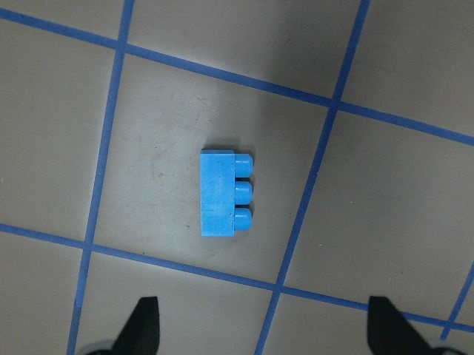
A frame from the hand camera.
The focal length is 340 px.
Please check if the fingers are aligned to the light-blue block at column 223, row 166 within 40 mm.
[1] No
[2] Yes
1
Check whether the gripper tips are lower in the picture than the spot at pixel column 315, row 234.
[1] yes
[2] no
1
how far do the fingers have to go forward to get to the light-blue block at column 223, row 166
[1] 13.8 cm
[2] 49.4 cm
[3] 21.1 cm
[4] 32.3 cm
3
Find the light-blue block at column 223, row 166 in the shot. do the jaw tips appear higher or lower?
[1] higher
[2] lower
2
